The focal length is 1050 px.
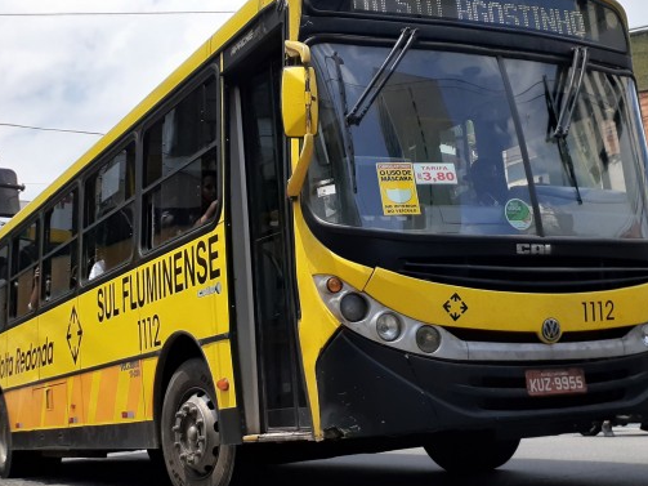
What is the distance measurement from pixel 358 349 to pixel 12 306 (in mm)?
8685

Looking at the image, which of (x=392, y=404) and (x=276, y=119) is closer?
(x=392, y=404)

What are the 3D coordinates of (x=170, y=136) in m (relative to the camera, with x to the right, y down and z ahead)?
(-1.20, -0.84, 8.24)

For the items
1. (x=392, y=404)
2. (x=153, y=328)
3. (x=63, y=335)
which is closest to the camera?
(x=392, y=404)

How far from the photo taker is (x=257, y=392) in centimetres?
684

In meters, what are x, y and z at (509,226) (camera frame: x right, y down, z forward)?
(1.09, -0.10, 6.19)

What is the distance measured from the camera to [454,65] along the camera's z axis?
21.3 feet

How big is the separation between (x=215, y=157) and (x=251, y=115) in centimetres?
41

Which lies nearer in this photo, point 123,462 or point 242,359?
point 242,359

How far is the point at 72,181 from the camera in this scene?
11.0 metres

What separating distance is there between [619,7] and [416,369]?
3.32m

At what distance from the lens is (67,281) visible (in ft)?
35.4

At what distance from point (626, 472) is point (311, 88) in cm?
444

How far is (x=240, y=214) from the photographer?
277 inches

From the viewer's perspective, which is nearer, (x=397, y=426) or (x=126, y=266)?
(x=397, y=426)

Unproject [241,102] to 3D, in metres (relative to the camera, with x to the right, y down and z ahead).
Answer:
(-0.57, -0.97, 7.26)

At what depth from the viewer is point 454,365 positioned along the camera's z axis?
19.1 ft

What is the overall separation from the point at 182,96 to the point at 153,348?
6.43ft

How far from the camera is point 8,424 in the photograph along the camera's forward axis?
43.7 ft

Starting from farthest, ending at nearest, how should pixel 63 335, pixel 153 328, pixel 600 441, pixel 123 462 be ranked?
pixel 123 462 → pixel 600 441 → pixel 63 335 → pixel 153 328

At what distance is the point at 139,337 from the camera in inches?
334

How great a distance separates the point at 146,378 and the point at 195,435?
1012mm

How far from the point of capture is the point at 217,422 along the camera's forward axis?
721cm
